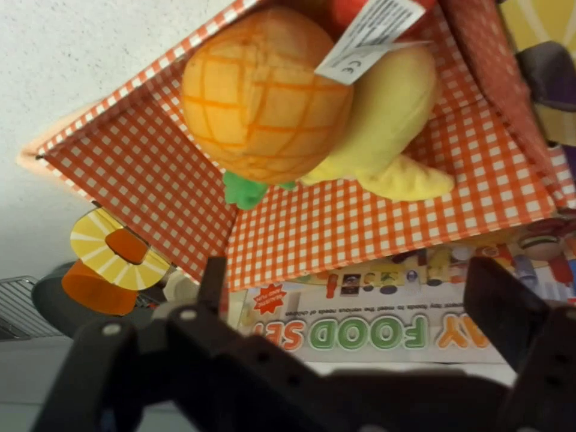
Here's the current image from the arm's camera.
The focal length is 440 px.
Q: Depth to the spot at pixel (x=380, y=182), please. [cm]
A: 28.6 cm
Q: Please tell me the depth of the spot at pixel (x=70, y=386) as seen from the camera. [cm]
A: 8.7 cm
Q: Say the depth of the spot at pixel (x=551, y=194). [cm]
A: 24.8 cm
Q: Guess how far the spot at pixel (x=467, y=129) is from the lens. [cm]
A: 29.3 cm
